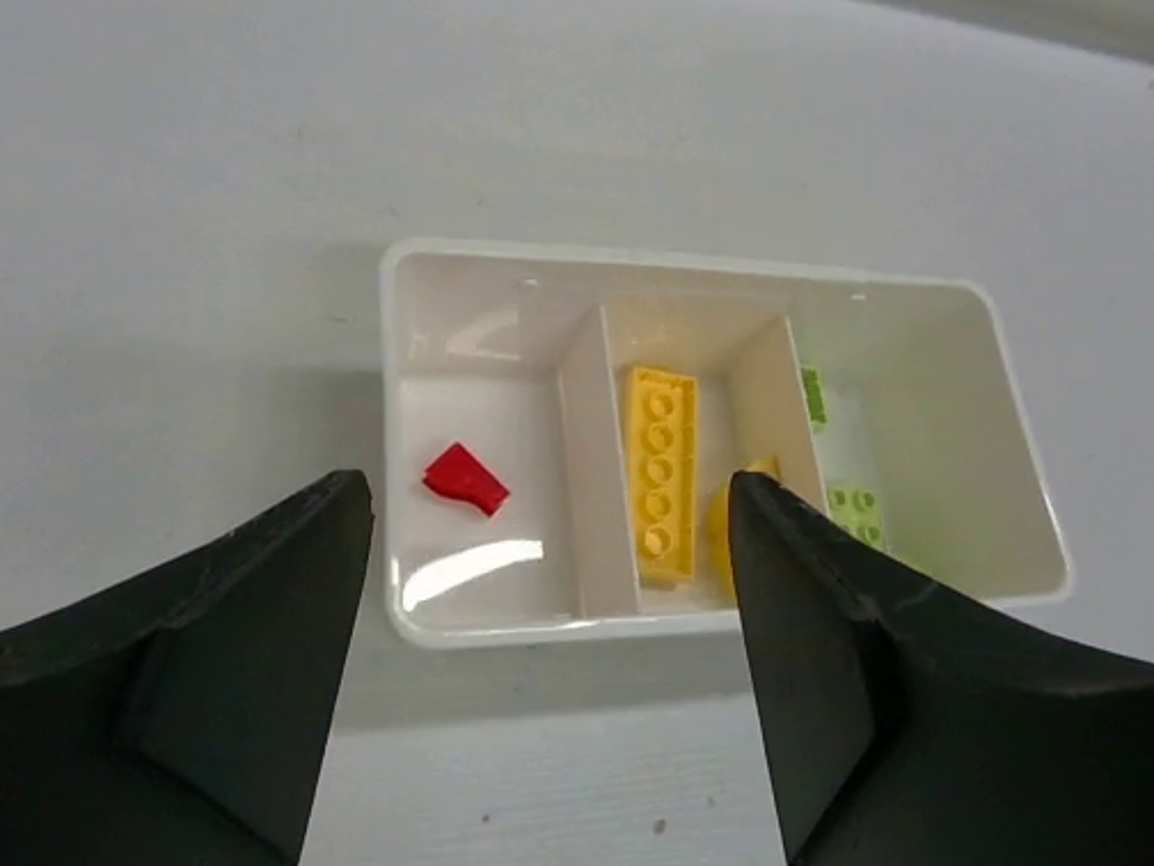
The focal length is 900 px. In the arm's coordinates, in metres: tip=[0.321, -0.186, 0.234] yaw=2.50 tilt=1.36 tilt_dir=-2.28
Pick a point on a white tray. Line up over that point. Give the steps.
White tray: at (511, 340)
Where the gripper would land: (446, 641)
Offset right in the picture: about 0.026 m
Offset up in the picture: about 0.136 m
Picture right, in the arm's axes = (cos(yaw), sin(yaw)) = (cos(2.50), sin(2.50)) = (-0.801, 0.598)
Picture up, in the arm's axes = (-sin(yaw), cos(yaw)) = (-0.598, -0.801)
Move = offset right * picture right + offset up * picture up = 0.026 * (-0.801, 0.598) + 0.136 * (-0.598, -0.801) = (-0.102, -0.093) m
Goal = tip + move = (0.321, -0.186) + (-0.102, -0.093) = (0.219, -0.279) m
Length of the move = sqrt((-0.102)^2 + (-0.093)^2) = 0.138 m
Lined up before moving (within 0.02 m)? 0.138 >= 0.02, so no
